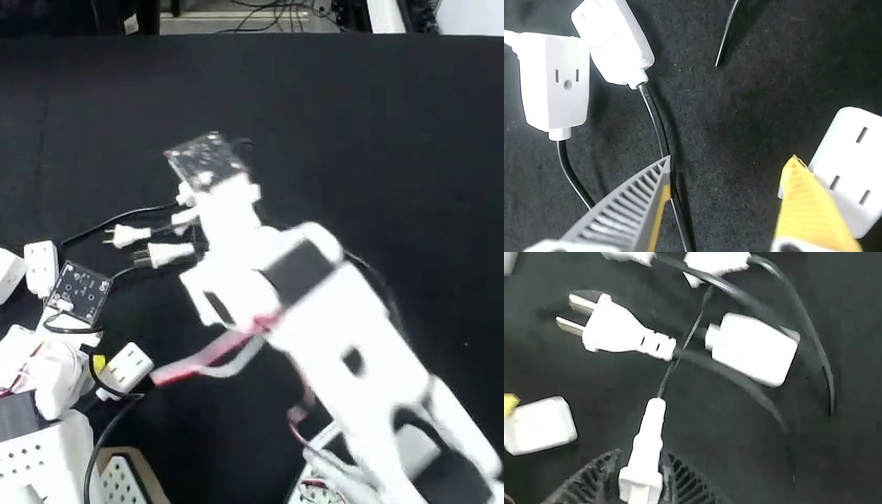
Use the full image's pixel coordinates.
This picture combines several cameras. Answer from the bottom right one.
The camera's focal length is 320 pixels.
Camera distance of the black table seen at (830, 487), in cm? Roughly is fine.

23 centimeters, roughly.

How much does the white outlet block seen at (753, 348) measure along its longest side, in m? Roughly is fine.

I make the white outlet block seen at (753, 348) about 0.06 meters.

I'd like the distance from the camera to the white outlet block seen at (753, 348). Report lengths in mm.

203 millimeters, roughly.

